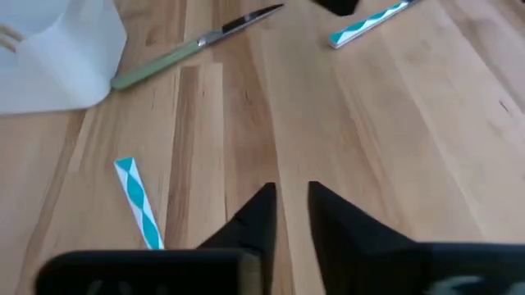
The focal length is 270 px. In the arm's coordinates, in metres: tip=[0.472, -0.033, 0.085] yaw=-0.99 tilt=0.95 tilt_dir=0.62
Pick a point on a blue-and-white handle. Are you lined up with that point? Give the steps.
Blue-and-white handle: pixel (340, 38)
Spot straight below the gripper: (288, 247)
Gap right in the image ≈ 0.063 m
Gap up in the image ≈ 0.210 m
Image right, in the arm's axes = (cos(yaw), sin(yaw)) = (cos(-0.99), sin(-0.99)) = (0.549, -0.836)
Image up, in the arm's axes = (-sin(yaw), cos(yaw)) = (0.836, 0.549)
Move = gap right × image right + gap up × image up = 0.063 × (0.549, -0.836) + 0.210 × (0.836, 0.549) = (0.210, 0.063) m
Target = tip + move = (0.472, -0.033) + (0.210, 0.063) = (0.682, 0.030) m
Length of the move = √(0.210² + 0.063²) = 0.219 m
Lined up (within 0.02 m)? 0.219 ≥ 0.02, so no
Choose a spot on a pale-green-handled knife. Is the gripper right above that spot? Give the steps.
Pale-green-handled knife: pixel (125, 80)
Spot straight below the gripper: (288, 247)
Gap right in the image ≈ -0.161 m
Gap up in the image ≈ 0.162 m
Image right, in the arm's axes = (cos(yaw), sin(yaw)) = (cos(-0.99), sin(-0.99)) = (0.549, -0.836)
Image up, in the arm's axes = (-sin(yaw), cos(yaw)) = (0.836, 0.549)
Move = gap right × image right + gap up × image up = -0.161 × (0.549, -0.836) + 0.162 × (0.836, 0.549) = (0.047, 0.224) m
Target = tip + move = (0.472, -0.033) + (0.047, 0.224) = (0.519, 0.191) m
Length of the move = √(0.047² + 0.224²) = 0.229 m
Lined up (within 0.02 m)? 0.229 ≥ 0.02, so no
